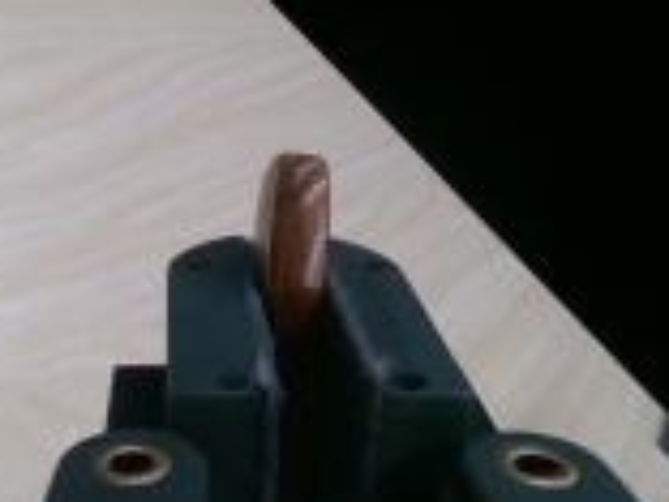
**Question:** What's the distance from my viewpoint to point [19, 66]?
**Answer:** Point [19, 66] sits about 33.1 centimetres away.

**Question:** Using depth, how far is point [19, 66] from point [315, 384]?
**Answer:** approx 27.4 centimetres

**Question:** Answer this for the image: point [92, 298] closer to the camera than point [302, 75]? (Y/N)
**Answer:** Y

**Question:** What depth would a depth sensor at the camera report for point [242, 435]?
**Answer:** Roughly 7.8 centimetres.

